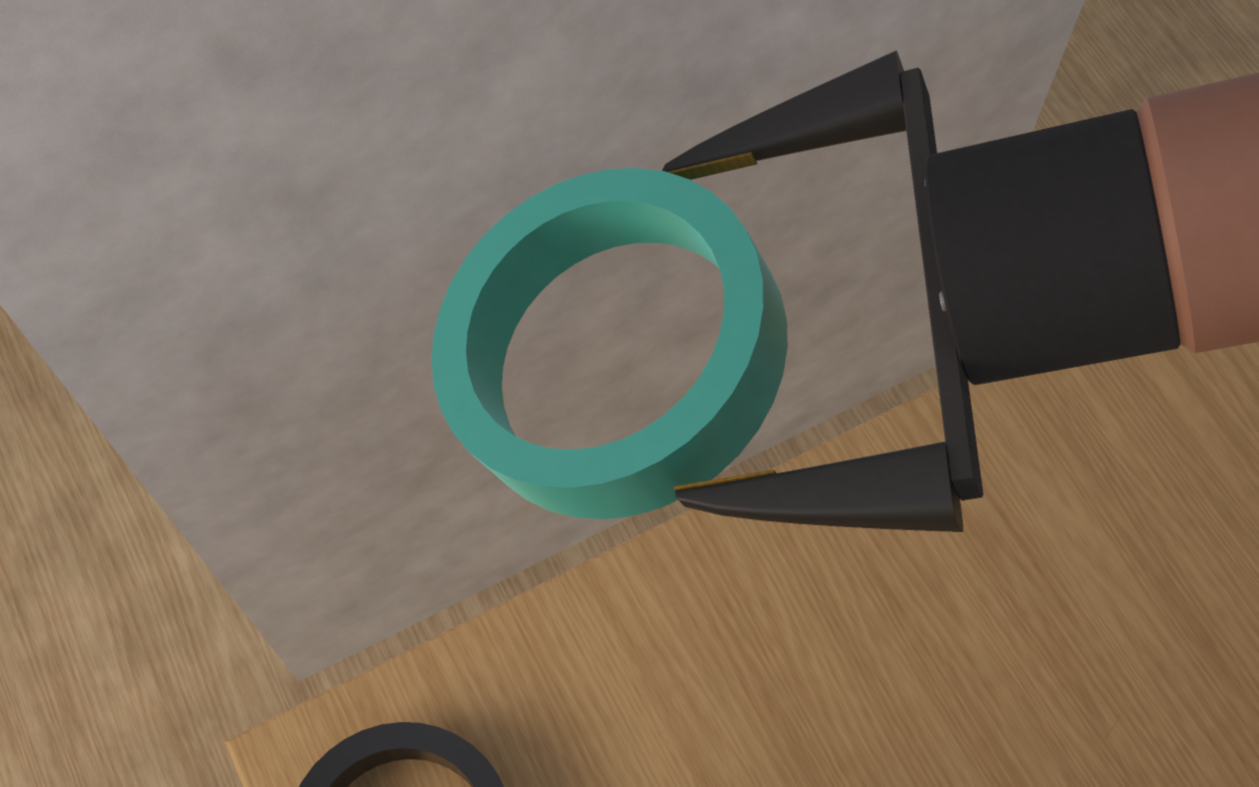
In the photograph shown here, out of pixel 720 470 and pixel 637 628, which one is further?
pixel 637 628

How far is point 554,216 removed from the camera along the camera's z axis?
0.45 m

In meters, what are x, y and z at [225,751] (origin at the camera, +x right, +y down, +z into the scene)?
(-0.351, 0.311, 1.375)

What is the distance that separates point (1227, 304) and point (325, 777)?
459 millimetres

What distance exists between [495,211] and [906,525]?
1.782 ft

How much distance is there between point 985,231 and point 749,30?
0.51 metres

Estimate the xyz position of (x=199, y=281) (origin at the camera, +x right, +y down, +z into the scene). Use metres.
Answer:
(-0.221, -0.057, 0.811)

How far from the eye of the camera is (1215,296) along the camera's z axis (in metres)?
0.37

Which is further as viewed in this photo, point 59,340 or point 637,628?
point 59,340

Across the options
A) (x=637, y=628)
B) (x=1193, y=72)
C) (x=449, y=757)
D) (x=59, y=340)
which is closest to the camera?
(x=449, y=757)

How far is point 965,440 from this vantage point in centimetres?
38.4

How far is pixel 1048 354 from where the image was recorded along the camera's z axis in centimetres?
39.1

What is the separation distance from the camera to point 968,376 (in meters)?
0.40

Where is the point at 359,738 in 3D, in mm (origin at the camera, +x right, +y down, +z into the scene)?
(-119, 152, 695)

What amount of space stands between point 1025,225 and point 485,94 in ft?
1.52

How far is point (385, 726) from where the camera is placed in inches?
27.46

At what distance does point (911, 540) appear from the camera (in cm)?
75.7

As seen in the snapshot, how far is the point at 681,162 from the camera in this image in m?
0.46

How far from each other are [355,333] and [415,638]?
21.51 inches

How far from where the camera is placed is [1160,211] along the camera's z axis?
1.208 feet

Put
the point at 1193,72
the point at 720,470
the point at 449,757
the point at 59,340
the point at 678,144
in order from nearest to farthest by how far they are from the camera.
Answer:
the point at 720,470 < the point at 449,757 < the point at 59,340 < the point at 678,144 < the point at 1193,72

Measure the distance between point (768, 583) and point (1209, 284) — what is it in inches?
15.91
